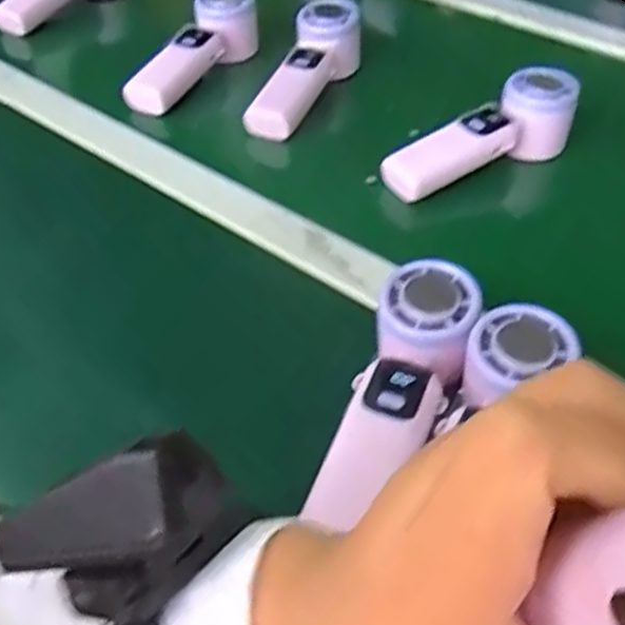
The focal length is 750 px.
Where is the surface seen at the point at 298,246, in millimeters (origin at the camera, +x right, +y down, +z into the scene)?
(-10, -49, 550)

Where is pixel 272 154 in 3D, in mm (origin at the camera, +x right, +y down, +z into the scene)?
(-35, -137, 648)

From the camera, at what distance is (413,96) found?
1.006 metres

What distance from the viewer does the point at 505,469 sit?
13.5 centimetres

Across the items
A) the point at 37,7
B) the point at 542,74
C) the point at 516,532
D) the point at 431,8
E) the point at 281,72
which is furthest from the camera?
the point at 431,8

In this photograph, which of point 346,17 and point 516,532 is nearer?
point 516,532

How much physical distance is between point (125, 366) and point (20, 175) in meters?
0.164

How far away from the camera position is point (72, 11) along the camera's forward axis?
0.821 metres

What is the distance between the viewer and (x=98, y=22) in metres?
0.870

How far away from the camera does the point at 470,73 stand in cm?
100.3

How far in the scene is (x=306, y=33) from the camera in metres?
0.683

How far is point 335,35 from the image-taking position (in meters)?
0.680

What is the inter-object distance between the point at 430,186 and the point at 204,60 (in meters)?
0.262

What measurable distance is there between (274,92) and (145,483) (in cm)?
50.2

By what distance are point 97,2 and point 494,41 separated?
0.497 meters

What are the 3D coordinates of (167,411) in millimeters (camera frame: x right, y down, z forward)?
(-115, 78, 598)

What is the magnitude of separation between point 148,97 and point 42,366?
261mm

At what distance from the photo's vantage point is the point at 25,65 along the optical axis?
32.58 inches

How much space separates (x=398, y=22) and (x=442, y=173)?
40.8 cm

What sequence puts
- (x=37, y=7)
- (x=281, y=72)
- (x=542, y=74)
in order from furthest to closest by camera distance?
(x=37, y=7), (x=281, y=72), (x=542, y=74)

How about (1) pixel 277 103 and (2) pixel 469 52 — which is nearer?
(1) pixel 277 103

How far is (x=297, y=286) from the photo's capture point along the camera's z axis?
618 millimetres

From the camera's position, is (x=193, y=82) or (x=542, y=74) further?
(x=193, y=82)
